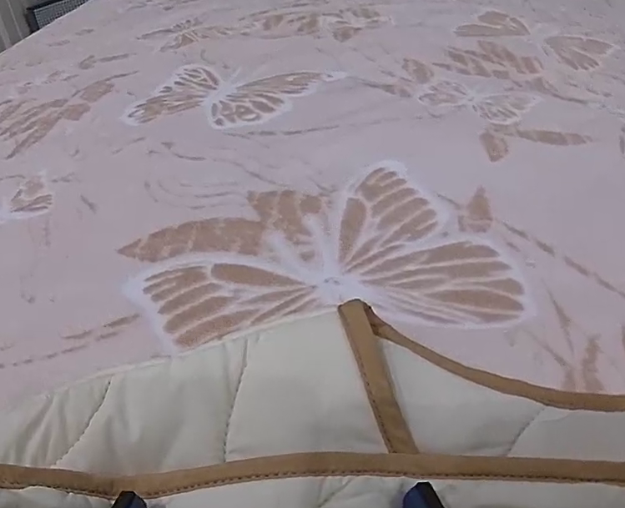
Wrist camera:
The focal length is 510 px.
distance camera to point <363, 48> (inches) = 12.7
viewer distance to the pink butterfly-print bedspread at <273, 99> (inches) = 10.2
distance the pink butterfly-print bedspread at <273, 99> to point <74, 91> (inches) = 6.8
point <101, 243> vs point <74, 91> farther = point <74, 91>
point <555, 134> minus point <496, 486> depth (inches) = 4.6
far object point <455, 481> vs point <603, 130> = point <603, 130>
